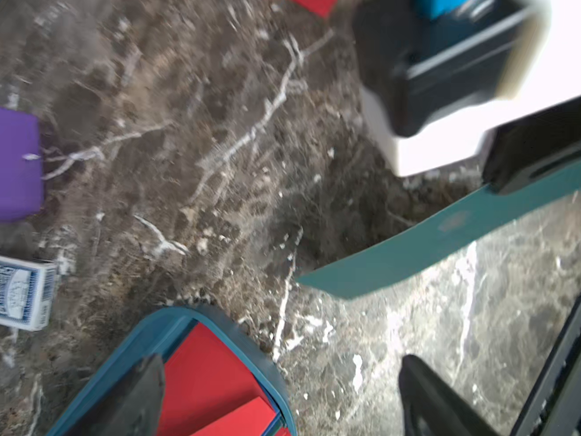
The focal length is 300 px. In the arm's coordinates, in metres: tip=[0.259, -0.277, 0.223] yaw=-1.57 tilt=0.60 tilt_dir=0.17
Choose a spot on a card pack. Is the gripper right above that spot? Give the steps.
Card pack: at (6, 292)
Where the gripper would land: (297, 277)
Error right in the image ≈ -0.308 m
Error up in the image ≈ -0.014 m
Image right, in the arm's axes = (cos(yaw), sin(yaw)) = (cos(-1.57), sin(-1.57)) = (0.001, -1.000)
Image up, in the arm's axes = (-sin(yaw), cos(yaw)) = (1.000, 0.001)
Move = error right * image right + error up * image up = -0.308 * (0.001, -1.000) + (-0.014) * (1.000, 0.001) = (-0.014, 0.308) m
Goal = tip + move = (0.259, -0.277) + (-0.014, 0.308) = (0.245, 0.031) m
Distance to move = sqrt((-0.014)^2 + 0.308^2) = 0.308 m
Lined up (within 0.02 m)? 0.308 >= 0.02, so no
